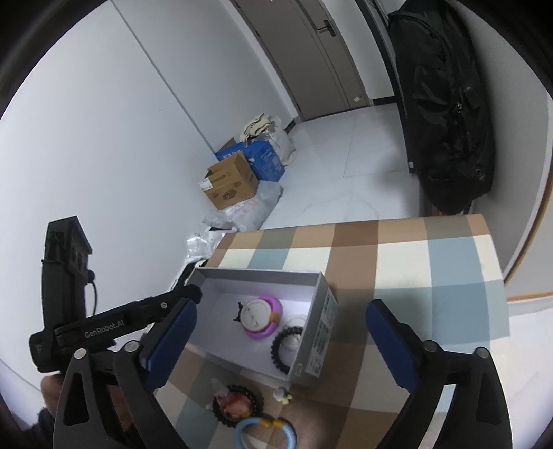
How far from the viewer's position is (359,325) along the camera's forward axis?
0.19 meters

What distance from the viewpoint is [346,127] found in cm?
162.5

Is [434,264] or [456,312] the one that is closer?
[456,312]

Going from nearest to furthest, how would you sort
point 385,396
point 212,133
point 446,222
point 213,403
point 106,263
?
point 385,396
point 213,403
point 446,222
point 106,263
point 212,133

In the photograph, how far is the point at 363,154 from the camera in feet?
3.96

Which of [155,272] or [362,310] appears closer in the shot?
[362,310]

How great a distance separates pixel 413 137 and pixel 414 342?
433 mm

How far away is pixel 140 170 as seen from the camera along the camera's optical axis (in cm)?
85.6

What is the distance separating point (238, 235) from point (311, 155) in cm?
129.2

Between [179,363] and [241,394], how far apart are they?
5.28 inches

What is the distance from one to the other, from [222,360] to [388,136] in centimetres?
155.9

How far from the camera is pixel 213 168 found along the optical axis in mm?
1167

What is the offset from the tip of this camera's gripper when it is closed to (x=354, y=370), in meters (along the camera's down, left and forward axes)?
(0.082, -0.064, 0.030)

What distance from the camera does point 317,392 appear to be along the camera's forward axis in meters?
0.16

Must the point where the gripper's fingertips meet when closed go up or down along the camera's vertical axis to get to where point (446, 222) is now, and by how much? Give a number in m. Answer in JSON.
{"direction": "up", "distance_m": 0.058}

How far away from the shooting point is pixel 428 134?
274 millimetres

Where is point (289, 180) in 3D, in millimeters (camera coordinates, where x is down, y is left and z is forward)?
(-391, -46, 1366)

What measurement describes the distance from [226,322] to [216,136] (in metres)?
1.36

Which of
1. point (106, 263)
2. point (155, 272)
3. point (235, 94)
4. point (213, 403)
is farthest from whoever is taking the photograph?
point (235, 94)

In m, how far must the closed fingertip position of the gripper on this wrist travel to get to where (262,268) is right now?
0.18

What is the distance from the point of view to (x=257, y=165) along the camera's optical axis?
122.9 centimetres

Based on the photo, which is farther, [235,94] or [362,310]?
[235,94]

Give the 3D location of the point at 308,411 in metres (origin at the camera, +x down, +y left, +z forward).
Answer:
(0.156, -0.024, 0.147)

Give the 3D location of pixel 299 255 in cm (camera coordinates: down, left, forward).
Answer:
(2.2, -2.3, 29.3)

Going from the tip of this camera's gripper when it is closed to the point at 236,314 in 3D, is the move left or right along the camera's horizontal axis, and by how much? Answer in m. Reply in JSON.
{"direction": "left", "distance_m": 0.062}

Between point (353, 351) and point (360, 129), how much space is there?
1.74m

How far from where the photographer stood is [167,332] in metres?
0.07
